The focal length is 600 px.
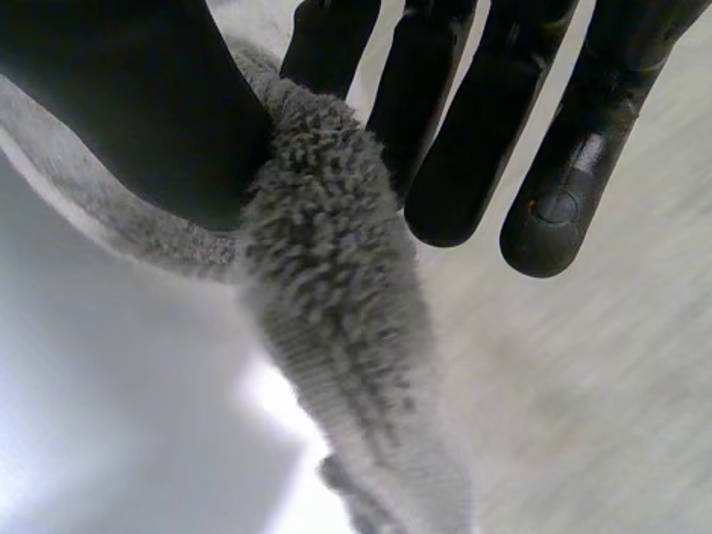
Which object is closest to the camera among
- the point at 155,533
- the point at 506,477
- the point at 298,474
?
the point at 155,533

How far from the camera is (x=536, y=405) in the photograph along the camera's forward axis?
58.8cm

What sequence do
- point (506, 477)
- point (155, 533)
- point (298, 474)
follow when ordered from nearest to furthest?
point (155, 533) < point (298, 474) < point (506, 477)

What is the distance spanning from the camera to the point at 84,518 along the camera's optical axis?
31.9 cm

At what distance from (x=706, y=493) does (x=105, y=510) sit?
1.656 ft

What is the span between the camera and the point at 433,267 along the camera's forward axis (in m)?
0.61

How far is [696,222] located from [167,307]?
0.46 m

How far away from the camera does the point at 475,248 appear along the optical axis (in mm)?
597

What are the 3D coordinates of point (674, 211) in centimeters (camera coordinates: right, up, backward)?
(28.2, 4.9, -52.5)

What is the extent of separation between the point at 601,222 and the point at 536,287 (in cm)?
8.5

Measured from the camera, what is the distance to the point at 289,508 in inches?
17.23

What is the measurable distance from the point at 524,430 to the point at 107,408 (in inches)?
15.65

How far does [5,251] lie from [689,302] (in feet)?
1.80

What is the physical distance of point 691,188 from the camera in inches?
20.42

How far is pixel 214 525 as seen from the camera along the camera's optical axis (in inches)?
14.85

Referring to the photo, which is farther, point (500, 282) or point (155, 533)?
point (500, 282)

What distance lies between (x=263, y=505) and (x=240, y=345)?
0.499ft

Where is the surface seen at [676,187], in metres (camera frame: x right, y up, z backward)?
(0.282, 0.070, -0.523)

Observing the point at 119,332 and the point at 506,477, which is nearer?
the point at 119,332

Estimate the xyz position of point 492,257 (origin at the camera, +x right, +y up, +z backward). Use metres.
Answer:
(0.135, 0.010, -0.591)

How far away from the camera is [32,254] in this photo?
1.375 feet

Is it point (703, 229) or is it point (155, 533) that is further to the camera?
point (703, 229)

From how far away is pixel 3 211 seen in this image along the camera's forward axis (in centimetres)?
42.6
